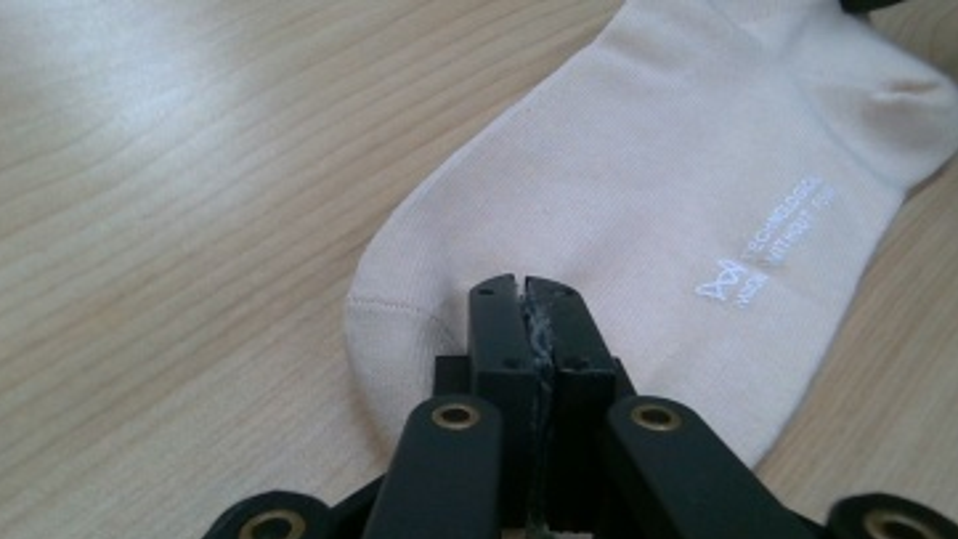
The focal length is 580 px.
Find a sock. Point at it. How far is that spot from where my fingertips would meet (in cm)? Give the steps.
Where the fingertips would meet: at (511, 357), depth ≈ 11.4 cm
Sock: at (685, 181), depth ≈ 14.0 cm
Forward = object depth − fingertip depth = 14.0 − 11.4 = 2.6 cm
Right of the fingertips ≈ 4.5 cm
Down from the fingertips ≈ -4.1 cm
Straight-line distance = √(forward² + right² + down²) = √(2.6² + 4.5² + (-4.1)²) = 6.6 cm
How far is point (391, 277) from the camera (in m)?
0.100
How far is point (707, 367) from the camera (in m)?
0.106
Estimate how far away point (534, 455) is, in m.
0.079
